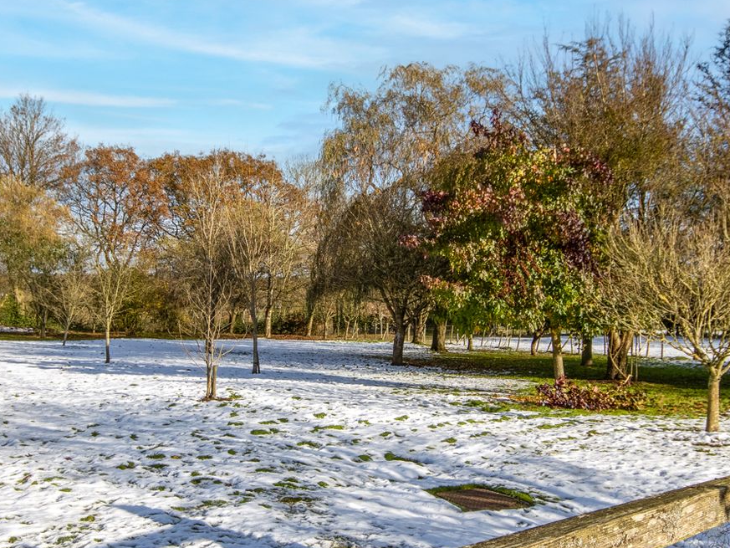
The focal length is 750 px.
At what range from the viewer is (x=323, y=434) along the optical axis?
11.4 meters

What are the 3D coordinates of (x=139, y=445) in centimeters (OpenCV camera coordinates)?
(-313, 236, 1011)

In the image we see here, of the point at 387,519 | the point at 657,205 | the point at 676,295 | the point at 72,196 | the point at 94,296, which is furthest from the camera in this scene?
the point at 72,196

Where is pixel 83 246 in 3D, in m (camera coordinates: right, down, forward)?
(-14.93, -1.44, 38.70)

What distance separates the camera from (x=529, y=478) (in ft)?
28.9

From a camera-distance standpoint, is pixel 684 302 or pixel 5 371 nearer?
pixel 684 302

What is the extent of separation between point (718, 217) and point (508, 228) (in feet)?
13.2

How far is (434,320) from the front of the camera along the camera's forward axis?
964 inches

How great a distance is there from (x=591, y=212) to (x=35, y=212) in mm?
28662

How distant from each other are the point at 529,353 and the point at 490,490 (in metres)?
23.6

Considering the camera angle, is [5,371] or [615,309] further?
[5,371]

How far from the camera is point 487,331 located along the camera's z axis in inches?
909

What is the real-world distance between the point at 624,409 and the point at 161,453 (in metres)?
9.39

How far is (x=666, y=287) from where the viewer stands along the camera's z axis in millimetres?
12388

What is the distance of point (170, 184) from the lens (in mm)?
43740

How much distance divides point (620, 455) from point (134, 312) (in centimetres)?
3192

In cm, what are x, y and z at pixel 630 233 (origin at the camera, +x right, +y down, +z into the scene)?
(507, -76, 1483)

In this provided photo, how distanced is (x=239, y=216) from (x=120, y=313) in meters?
16.0

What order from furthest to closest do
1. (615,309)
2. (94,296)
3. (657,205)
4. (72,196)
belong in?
(72,196) → (94,296) → (657,205) → (615,309)

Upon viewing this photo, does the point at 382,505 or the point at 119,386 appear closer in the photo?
the point at 382,505

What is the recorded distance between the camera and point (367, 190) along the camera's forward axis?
2871 centimetres

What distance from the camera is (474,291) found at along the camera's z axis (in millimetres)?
17063

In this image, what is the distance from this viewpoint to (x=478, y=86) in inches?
1111
